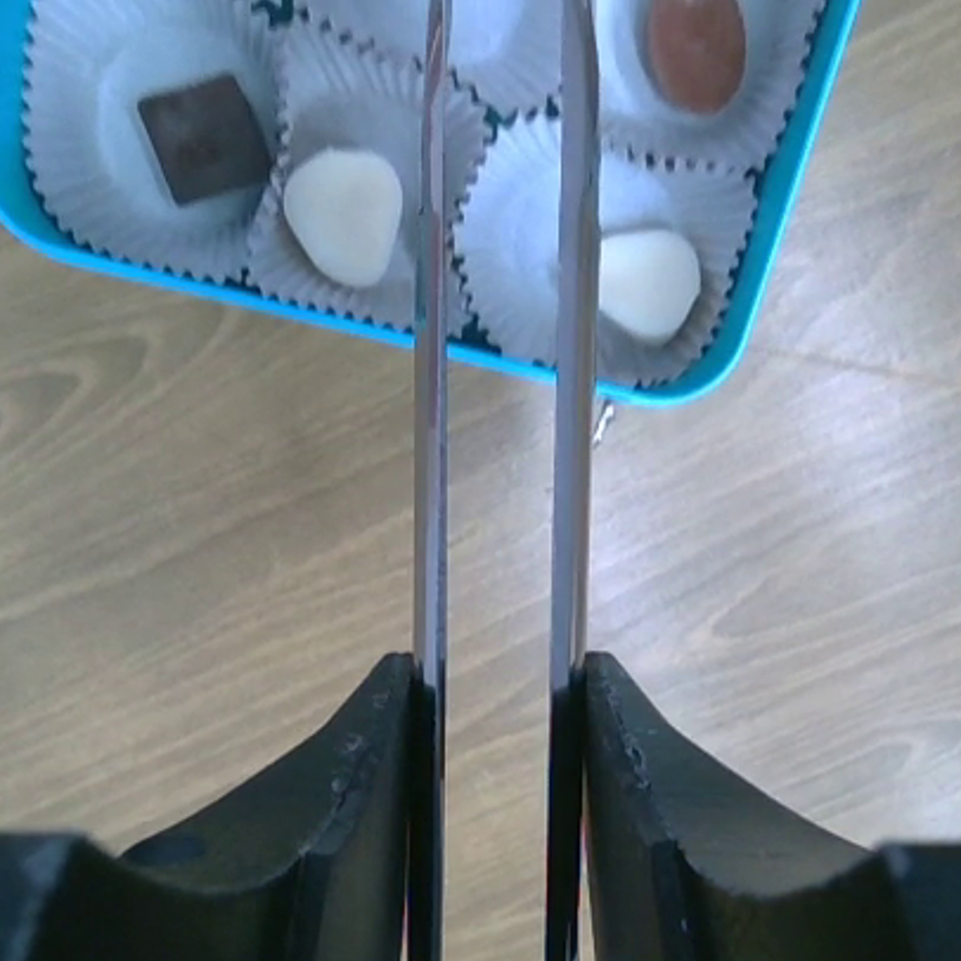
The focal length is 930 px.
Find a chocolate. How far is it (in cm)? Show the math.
Location: (209, 147)
Opposite edges: (158, 156), (256, 123)
Size in the image = √((256 - 158)² + (156 - 123)²) = 103 px
True size ≈ 2.7 cm
Depth = focal length × true size / size in the image = 930 × 2.7 / 103 = 24.4 cm
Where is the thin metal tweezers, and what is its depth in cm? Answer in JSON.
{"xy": [424, 886], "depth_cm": 12.6}
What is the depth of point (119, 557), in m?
0.297
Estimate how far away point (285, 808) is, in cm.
8.6
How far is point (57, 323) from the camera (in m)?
0.272
